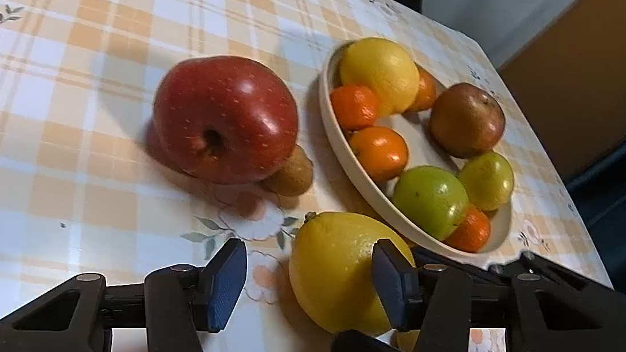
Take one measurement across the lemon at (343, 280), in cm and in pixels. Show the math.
True size: about 5.2 cm
Edges: (327, 331), (365, 215)
Size in the image = sqrt((365 - 327)^2 + (331 - 215)^2) = 122 px
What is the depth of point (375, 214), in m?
0.266
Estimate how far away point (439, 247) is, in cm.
24.5
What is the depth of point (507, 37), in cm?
133.7
